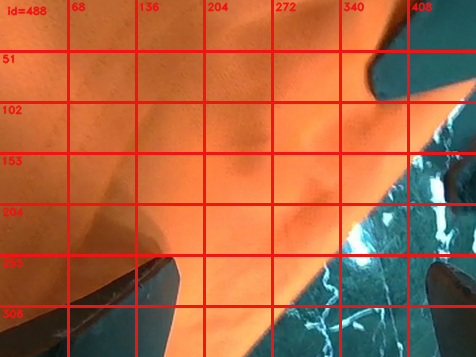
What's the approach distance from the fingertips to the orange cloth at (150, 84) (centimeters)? 2.2
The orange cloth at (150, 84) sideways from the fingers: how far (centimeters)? left: 3.7
